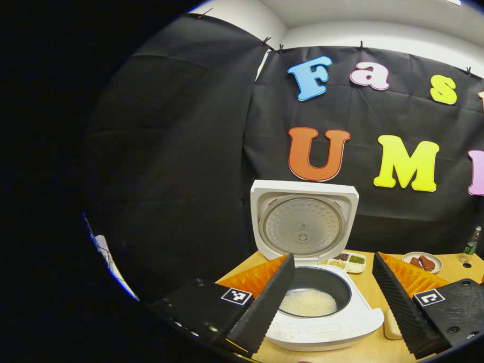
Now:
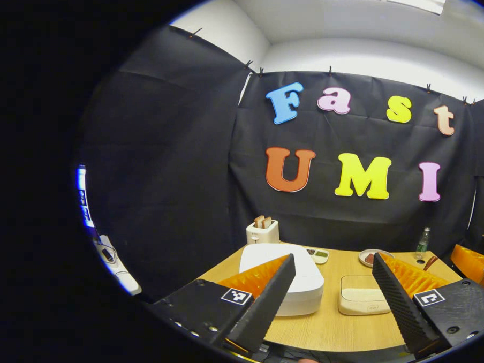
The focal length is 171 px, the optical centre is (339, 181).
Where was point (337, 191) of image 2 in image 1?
[376, 181]
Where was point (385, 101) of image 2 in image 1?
[427, 79]
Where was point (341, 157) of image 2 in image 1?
[381, 139]
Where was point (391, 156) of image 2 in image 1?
[438, 140]
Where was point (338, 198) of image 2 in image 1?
[378, 189]
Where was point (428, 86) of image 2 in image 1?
[468, 69]
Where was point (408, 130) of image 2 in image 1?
[455, 113]
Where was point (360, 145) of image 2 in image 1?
[403, 126]
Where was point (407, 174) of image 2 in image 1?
[456, 163]
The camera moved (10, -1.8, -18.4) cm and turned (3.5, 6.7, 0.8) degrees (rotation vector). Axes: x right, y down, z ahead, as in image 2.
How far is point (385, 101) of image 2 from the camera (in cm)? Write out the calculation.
Same point in image 1: (427, 79)
Lens distortion: too large to triangulate
Depth by eye ≈ 101.4 cm
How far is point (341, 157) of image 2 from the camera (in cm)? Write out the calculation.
Same point in image 1: (381, 139)
Lens distortion: too large to triangulate
Depth by eye ≈ 102.3 cm
